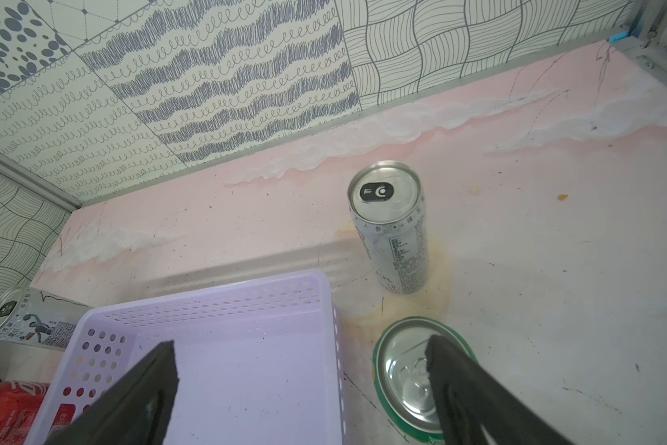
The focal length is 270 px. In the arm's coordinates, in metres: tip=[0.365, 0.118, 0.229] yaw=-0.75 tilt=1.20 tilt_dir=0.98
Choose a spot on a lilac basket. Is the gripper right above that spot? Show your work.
Lilac basket: pixel (253, 332)
Where the gripper would land: (388, 411)
Offset right in the picture ≈ -0.148 m
Offset up in the picture ≈ 0.078 m
Picture right, in the arm's axes = (cos(yaw), sin(yaw)) = (cos(-0.75), sin(-0.75)) = (0.732, -0.682)
Picture up, in the arm's axes = (-sin(yaw), cos(yaw)) = (0.682, 0.732)
Move = offset right × picture right + offset up × picture up = -0.148 × (0.732, -0.682) + 0.078 × (0.682, 0.732) = (-0.055, 0.158) m
Goal = tip + move = (0.365, 0.118) + (-0.055, 0.158) = (0.310, 0.276) m
Length of the move = √((-0.055)² + 0.158²) = 0.167 m
Lined up (within 0.02 m)? 0.167 ≥ 0.02, so no
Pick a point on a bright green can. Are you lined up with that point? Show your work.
Bright green can: pixel (400, 376)
Where the gripper would land: (388, 411)
Offset right in the picture ≈ 0.024 m
Offset up in the picture ≈ 0.008 m
Picture right, in the arm's axes = (cos(yaw), sin(yaw)) = (cos(-0.75), sin(-0.75)) = (0.732, -0.682)
Picture up, in the arm's axes = (-sin(yaw), cos(yaw)) = (0.682, 0.732)
Move = offset right × picture right + offset up × picture up = 0.024 × (0.732, -0.682) + 0.008 × (0.682, 0.732) = (0.023, -0.011) m
Goal = tip + move = (0.365, 0.118) + (0.023, -0.011) = (0.388, 0.107) m
Length of the move = √(0.023² + (-0.011)²) = 0.025 m
Lined up (within 0.02 m)? 0.025 ≥ 0.02, so no
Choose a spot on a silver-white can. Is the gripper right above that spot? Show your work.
Silver-white can: pixel (387, 200)
Where the gripper would land: (388, 411)
Offset right in the picture ≈ 0.041 m
Offset up in the picture ≈ 0.106 m
Picture right, in the arm's axes = (cos(yaw), sin(yaw)) = (cos(-0.75), sin(-0.75)) = (0.732, -0.682)
Picture up, in the arm's axes = (-sin(yaw), cos(yaw)) = (0.682, 0.732)
Move = offset right × picture right + offset up × picture up = 0.041 × (0.732, -0.682) + 0.106 × (0.682, 0.732) = (0.102, 0.050) m
Goal = tip + move = (0.365, 0.118) + (0.102, 0.050) = (0.467, 0.168) m
Length of the move = √(0.102² + 0.050²) = 0.114 m
Lined up (within 0.02 m)? 0.114 ≥ 0.02, so no
